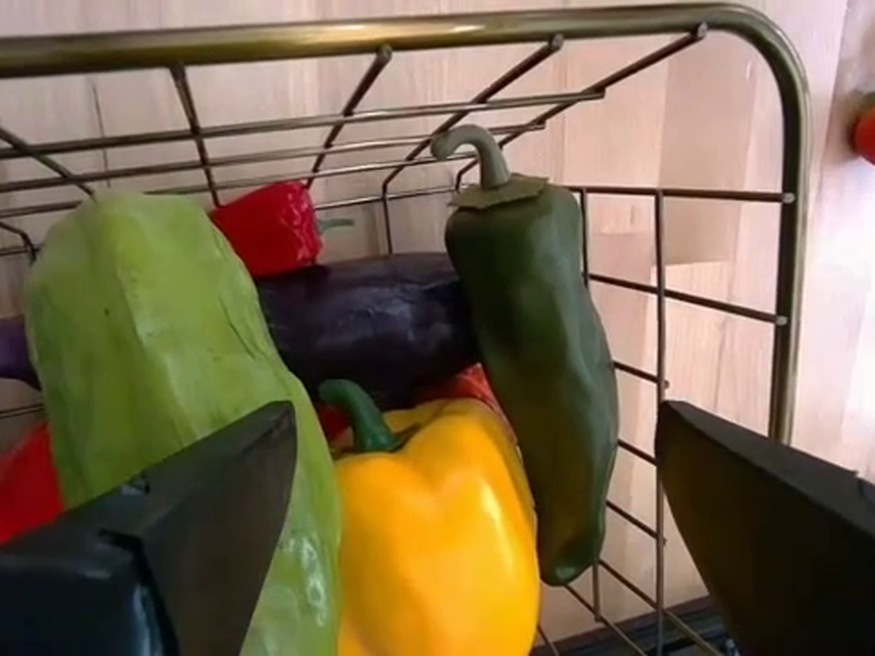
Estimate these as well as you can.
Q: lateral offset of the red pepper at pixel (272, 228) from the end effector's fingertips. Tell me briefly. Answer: 5.9 centimetres left, approximately.
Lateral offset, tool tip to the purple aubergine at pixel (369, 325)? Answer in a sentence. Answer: It's 3.0 centimetres left.
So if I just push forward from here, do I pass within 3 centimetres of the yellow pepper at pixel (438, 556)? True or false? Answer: False.
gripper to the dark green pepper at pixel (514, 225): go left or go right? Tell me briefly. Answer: Looks like right.
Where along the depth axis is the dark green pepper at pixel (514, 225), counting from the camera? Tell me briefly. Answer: Close to 14.8 centimetres.
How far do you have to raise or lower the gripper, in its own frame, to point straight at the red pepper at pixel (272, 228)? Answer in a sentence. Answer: The TCP, moving up or down in the end effector's frame to center on the red pepper at pixel (272, 228), needs to go 2.0 centimetres up.
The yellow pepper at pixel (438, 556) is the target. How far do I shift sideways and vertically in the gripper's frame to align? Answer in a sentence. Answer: Move the gripper 0.9 centimetres left and 4.7 centimetres down.
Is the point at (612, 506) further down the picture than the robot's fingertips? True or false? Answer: True.
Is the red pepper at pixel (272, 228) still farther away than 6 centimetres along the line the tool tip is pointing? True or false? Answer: True.
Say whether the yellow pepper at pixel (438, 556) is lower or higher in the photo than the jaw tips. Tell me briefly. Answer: In the photo, the yellow pepper at pixel (438, 556) appears lower than the jaw tips.
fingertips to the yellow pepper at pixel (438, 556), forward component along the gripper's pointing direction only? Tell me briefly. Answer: 1.9 centimetres.
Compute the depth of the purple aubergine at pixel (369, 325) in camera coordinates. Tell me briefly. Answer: Depth: 18.2 centimetres.
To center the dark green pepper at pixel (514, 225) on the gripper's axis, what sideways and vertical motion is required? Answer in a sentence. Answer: Move 1.0 centimetres right and 2.8 centimetres up.
